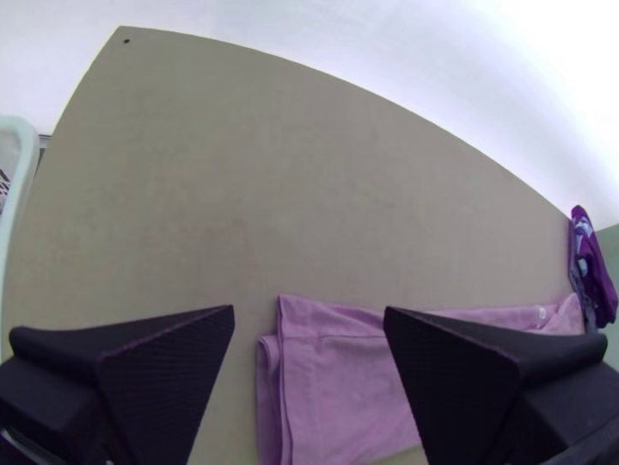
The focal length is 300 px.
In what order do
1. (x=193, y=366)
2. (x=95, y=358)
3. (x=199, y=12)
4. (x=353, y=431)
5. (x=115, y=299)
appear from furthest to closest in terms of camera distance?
(x=199, y=12) > (x=353, y=431) > (x=115, y=299) > (x=193, y=366) > (x=95, y=358)

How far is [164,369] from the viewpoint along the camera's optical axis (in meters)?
0.06

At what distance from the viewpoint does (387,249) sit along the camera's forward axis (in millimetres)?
274

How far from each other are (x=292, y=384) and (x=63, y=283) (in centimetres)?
19.1

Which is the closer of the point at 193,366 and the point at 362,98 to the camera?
the point at 193,366

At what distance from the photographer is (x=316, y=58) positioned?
11.93 inches

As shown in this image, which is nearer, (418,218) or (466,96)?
(418,218)

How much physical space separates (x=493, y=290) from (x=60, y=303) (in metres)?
0.46

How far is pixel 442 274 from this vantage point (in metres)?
0.30

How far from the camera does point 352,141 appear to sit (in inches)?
11.41

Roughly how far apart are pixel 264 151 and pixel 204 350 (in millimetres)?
195

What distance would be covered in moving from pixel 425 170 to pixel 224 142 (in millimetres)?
226

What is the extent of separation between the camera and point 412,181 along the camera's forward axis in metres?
0.31

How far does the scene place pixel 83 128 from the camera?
7.35 inches

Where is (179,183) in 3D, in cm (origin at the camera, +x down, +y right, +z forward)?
(-3.8, -10.1, 21.2)

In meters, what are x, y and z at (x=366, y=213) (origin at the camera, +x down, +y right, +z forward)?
(-0.018, 0.054, 0.275)

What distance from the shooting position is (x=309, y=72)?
29.3 cm
